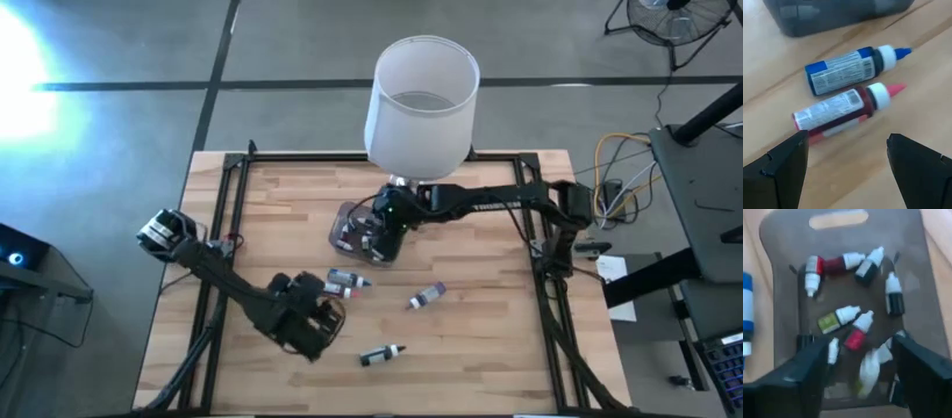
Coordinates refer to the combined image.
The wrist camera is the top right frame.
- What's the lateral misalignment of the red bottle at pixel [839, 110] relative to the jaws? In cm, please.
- Left: 0.4 cm.
